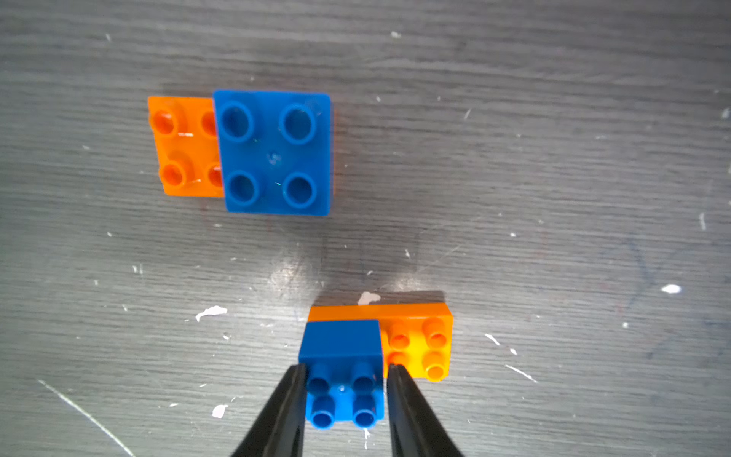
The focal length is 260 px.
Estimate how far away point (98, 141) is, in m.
0.10
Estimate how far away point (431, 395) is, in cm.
13.4
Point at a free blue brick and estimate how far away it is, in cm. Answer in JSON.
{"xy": [272, 127], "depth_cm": 7.0}
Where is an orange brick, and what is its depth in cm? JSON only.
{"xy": [181, 118], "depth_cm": 8.4}
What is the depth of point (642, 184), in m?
0.10
